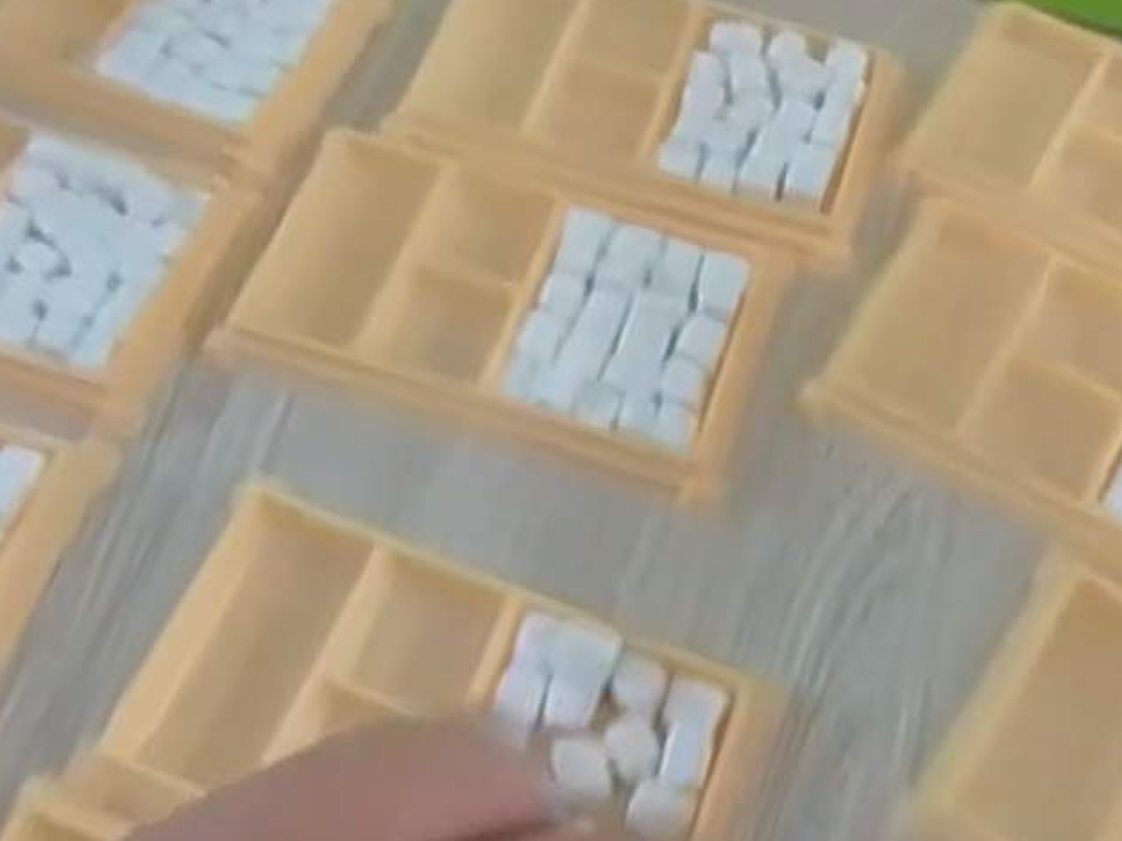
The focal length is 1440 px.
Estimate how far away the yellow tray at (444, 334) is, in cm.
38.0
